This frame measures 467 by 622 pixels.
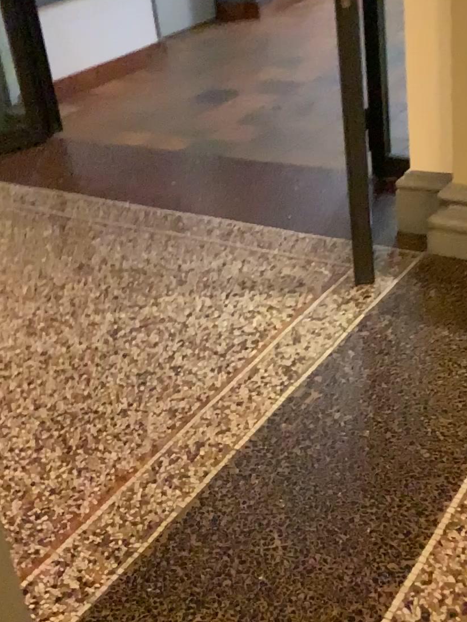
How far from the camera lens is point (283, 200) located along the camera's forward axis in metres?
3.63

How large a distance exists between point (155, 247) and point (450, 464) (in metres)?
1.62

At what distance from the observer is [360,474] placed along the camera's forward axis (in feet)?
6.98

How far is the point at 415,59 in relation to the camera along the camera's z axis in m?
2.88

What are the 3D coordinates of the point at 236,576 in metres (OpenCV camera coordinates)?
(0.01, 0.53, 1.91)

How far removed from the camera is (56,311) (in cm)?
304

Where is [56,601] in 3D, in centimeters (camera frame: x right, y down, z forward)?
(-35, 57, 190)

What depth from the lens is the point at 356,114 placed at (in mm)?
3014

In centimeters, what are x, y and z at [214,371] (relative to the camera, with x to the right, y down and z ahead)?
(-5, 17, 259)

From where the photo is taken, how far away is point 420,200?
3055 millimetres

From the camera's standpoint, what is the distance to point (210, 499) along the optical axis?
2.12 m

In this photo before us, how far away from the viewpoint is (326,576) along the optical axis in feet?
6.14

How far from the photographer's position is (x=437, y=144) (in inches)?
116

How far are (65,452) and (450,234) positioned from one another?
144 centimetres

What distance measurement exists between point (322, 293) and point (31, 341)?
3.01 feet
